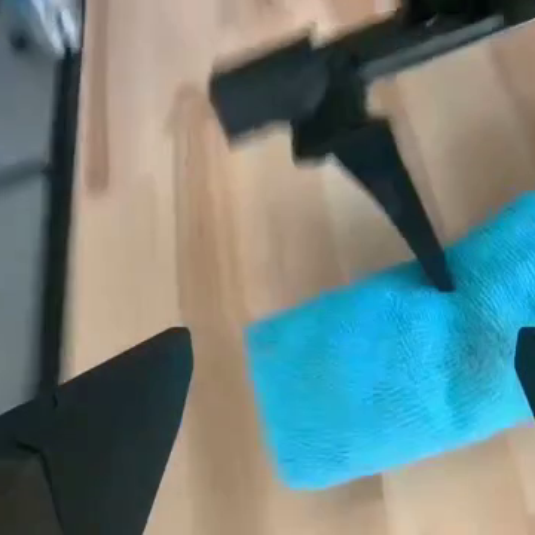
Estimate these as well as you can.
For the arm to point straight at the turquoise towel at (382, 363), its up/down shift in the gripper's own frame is 3.4 cm down.
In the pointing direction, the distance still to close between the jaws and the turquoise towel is 5.1 cm.
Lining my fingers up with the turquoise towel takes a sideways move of 0.9 cm right.
